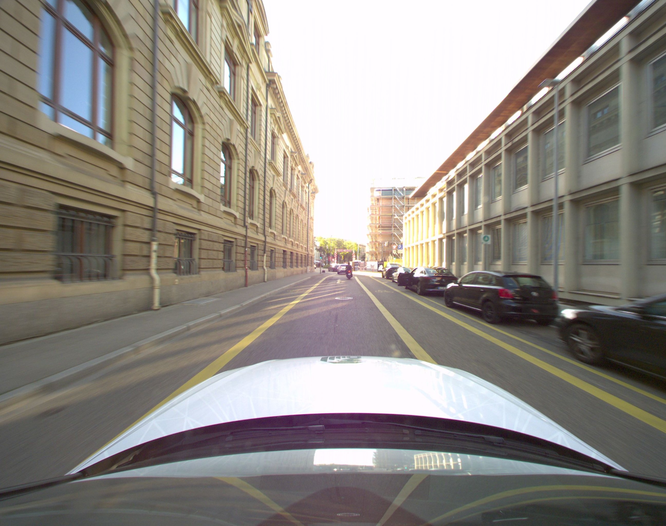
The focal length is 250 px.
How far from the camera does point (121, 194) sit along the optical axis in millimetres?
6335

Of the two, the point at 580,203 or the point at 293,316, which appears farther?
the point at 580,203

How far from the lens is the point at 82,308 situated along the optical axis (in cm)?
539

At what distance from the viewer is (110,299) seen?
6.05 metres

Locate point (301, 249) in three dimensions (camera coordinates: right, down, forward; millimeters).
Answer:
(-5069, -1649, 34948)

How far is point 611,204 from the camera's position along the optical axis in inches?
341

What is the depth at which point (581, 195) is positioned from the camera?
29.6ft

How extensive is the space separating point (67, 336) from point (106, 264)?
2.43m

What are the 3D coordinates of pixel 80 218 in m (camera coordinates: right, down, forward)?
(-5.82, -0.97, 5.63)

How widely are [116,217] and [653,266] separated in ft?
48.5

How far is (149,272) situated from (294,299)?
531 cm

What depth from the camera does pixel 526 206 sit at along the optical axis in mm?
11709

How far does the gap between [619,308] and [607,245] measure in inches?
307

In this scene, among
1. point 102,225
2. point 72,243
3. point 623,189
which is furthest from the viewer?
point 623,189

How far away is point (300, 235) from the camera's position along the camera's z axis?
116 feet

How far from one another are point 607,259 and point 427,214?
19345mm

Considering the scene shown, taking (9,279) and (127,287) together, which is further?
(127,287)

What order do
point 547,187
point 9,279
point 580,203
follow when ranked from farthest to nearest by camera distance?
point 547,187, point 580,203, point 9,279

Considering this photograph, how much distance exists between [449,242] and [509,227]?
25.7 feet

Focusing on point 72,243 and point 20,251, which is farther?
point 72,243

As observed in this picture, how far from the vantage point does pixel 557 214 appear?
34.4 feet

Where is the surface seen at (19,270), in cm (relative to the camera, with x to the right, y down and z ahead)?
(-561, 16, 440)

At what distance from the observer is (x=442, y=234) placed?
2196 cm
